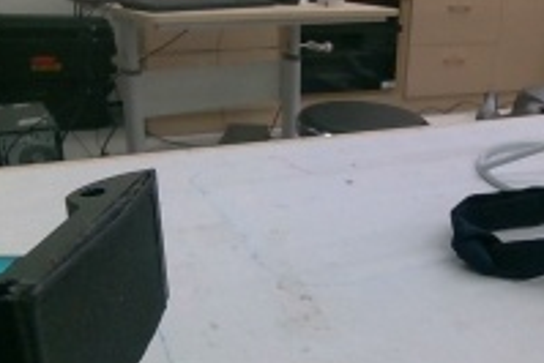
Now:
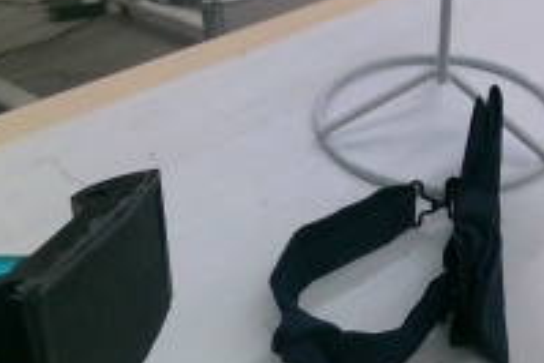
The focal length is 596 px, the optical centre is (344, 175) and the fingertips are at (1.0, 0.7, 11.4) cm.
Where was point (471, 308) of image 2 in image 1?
out of view
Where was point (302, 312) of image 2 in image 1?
[472, 225]
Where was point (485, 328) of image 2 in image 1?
out of view
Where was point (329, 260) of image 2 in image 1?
[490, 221]
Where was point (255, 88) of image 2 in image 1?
[427, 146]
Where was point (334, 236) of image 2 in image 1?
[496, 202]
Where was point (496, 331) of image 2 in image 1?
out of view
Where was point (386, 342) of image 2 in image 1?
[536, 251]
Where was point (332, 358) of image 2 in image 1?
[493, 258]
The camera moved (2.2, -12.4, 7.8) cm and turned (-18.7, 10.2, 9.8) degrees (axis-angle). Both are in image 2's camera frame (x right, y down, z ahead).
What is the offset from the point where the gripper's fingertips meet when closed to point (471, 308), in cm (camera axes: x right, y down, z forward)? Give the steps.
In image 1: out of view, so can't triangulate
Depth ≈ 20.3 cm
Right of the camera = (x − centre x) × depth ÷ focal length = (471 − 344) × 20.3 ÷ 596 = 4.3 cm
Down from the camera = (y − centre y) × depth ÷ focal length = (308 − 175) × 20.3 ÷ 596 = 4.5 cm
Offset = (right, down, depth) − fingertips = (4.3, 4.5, 20.3) − (1.0, 0.7, 11.4) = (3.3, 3.8, 8.9) cm
Is that point where the fingertips would close? no
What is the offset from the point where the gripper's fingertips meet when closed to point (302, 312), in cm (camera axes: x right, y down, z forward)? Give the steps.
In image 1: (472, 225)
Lens distortion: small
Corrected for the turn = (472, 225) rotated by (18.7, -10.2, -9.8) degrees = (356, 15)
Shift in y = 15 − 312 = -297 px
Pixels from centre = 15 − 175 = -160 px
Depth = (focal length × move down − pixels from centre × move ahead) ÷ shift = (596 × (-12.4) − (-160) × 7.8) ÷ (-297) = (-7390.4 − (-1248)) ÷ (-297) = -6142.4 ÷ (-297) = 20.7 cm
Right of the camera = (x − centre x) × depth ÷ focal length = (302 − 344) × 20.7 ÷ 596 = -1.5 cm
Down from the camera = (y − centre y) × depth ÷ focal length = (312 − 175) × 20.7 ÷ 596 = 4.8 cm
Offset = (right, down, depth) − fingertips = (-1.5, 4.8, 20.7) − (1.0, 0.7, 11.4) = (-2.5, 4.1, 9.3) cm
Is that point where the fingertips would close? no
